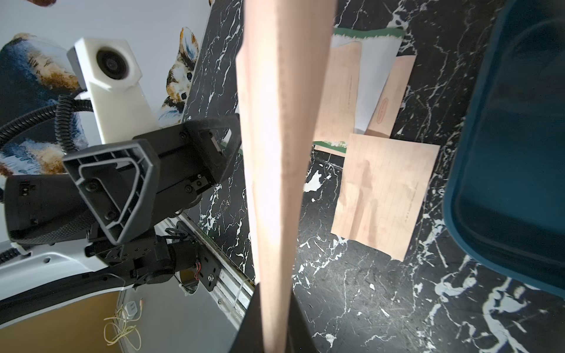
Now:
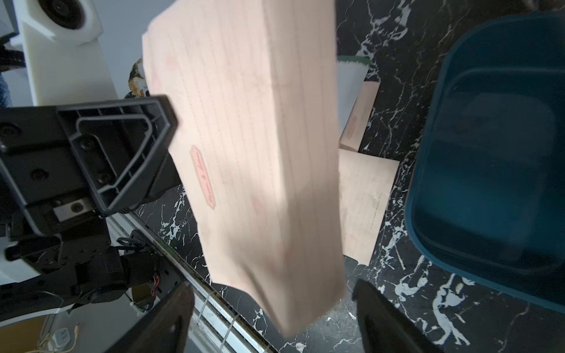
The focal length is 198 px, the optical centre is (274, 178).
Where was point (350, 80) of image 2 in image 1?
[379, 57]
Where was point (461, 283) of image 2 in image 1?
[521, 287]
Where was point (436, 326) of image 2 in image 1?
[487, 332]
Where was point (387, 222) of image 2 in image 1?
[426, 215]
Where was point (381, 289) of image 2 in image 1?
[418, 287]
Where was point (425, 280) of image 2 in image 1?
[472, 280]
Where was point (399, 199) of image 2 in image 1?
[440, 189]
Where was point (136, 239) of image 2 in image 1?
[180, 229]
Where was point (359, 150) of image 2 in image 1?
[392, 135]
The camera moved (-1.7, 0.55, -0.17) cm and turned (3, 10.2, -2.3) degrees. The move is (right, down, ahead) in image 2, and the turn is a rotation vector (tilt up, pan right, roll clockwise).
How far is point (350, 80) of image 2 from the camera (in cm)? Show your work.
Same point in image 1: (379, 57)
Lens distortion: small, but non-square pixels can throw off triangulation
Depth ≈ 31.3 cm
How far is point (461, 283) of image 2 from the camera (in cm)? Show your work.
Same point in image 1: (521, 287)
Lens distortion: small, but non-square pixels can throw off triangulation
Depth ≈ 23.3 cm
